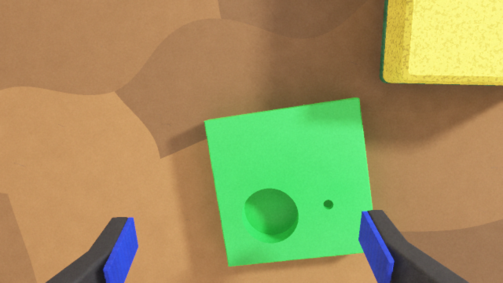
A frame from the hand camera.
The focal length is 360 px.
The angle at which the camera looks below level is 81°.
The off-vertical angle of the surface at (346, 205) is 90°.
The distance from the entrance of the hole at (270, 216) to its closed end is 1 cm.
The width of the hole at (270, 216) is 3 cm.
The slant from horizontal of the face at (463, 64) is 0°.
